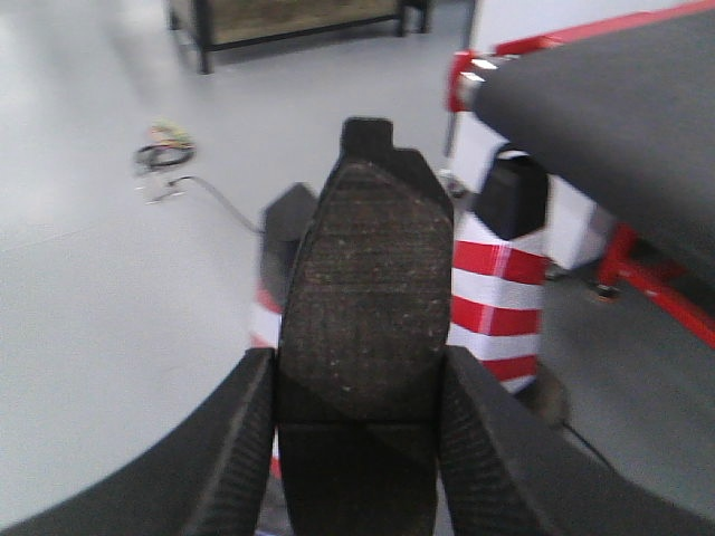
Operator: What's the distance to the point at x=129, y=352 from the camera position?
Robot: Roughly 137.5 centimeters.
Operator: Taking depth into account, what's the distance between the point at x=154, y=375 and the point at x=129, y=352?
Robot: Looks like 10.6 centimeters.
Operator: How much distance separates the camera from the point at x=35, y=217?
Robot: 176.4 centimeters from the camera.
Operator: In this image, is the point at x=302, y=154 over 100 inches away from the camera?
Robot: no
